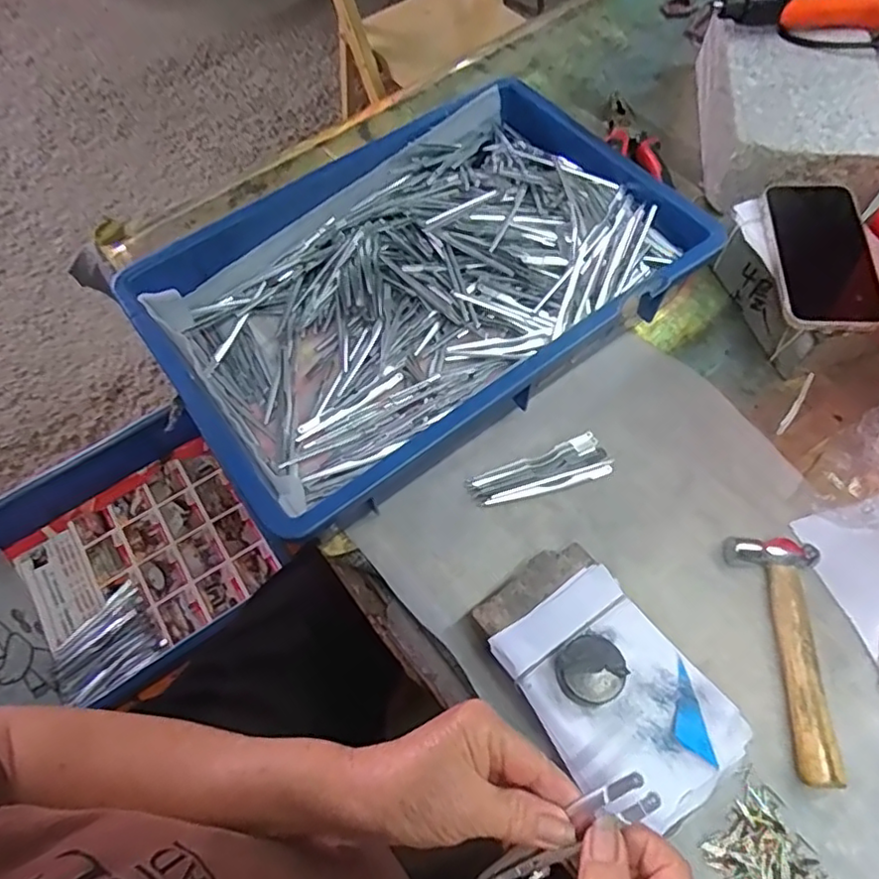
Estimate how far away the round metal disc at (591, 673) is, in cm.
37.0
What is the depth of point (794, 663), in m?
0.405
